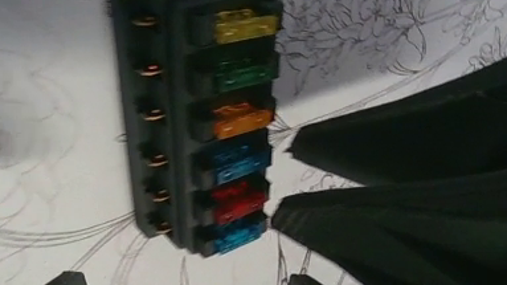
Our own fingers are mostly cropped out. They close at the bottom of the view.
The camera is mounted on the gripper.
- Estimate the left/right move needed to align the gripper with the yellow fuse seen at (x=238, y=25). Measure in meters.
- The left-right offset of the yellow fuse seen at (x=238, y=25) with respect to the end effector is 0.020 meters right.
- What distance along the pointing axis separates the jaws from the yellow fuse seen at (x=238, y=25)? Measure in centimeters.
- Projected onto the approach axis, the distance from the fingertips to the yellow fuse seen at (x=238, y=25) comes to 5.4 centimeters.
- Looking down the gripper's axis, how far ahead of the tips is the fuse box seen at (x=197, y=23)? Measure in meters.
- Along the tool axis, the fuse box seen at (x=197, y=23) sits beyond the tool tip by 0.052 meters.
